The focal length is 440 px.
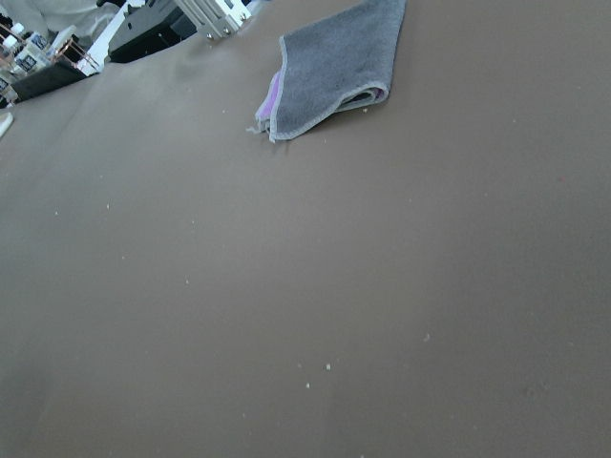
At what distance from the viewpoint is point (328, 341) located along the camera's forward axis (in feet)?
0.79

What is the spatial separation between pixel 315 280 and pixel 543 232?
126 millimetres

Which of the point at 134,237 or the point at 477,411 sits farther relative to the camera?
the point at 134,237

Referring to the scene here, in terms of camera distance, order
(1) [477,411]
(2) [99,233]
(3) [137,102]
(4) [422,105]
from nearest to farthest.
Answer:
1. (1) [477,411]
2. (4) [422,105]
3. (2) [99,233]
4. (3) [137,102]

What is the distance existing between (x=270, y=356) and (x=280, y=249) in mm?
75

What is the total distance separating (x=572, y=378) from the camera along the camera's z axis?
16.9 cm

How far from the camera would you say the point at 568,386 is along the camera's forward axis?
0.553 ft

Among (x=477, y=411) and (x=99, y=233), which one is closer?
(x=477, y=411)

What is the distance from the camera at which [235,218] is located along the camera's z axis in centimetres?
34.9

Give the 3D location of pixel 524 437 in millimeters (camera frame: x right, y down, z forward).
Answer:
(83, 80, 168)

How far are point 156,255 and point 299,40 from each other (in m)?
0.23

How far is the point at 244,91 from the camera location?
17.97 inches

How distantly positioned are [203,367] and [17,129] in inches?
39.43

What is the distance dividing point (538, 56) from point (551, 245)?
0.423 feet

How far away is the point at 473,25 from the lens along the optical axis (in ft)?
1.02

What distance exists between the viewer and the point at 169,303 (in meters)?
0.34

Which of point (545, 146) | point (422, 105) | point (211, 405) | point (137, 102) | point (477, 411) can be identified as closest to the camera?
point (477, 411)

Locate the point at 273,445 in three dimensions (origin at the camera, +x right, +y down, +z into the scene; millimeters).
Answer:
(-17, 111, 226)

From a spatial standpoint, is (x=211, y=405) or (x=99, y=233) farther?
(x=99, y=233)

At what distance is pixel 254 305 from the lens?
286mm

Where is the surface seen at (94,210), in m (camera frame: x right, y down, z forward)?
(-0.248, -0.020, 0.514)

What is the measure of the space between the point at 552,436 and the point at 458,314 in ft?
0.20

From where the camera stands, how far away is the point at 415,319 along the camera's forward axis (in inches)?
8.60
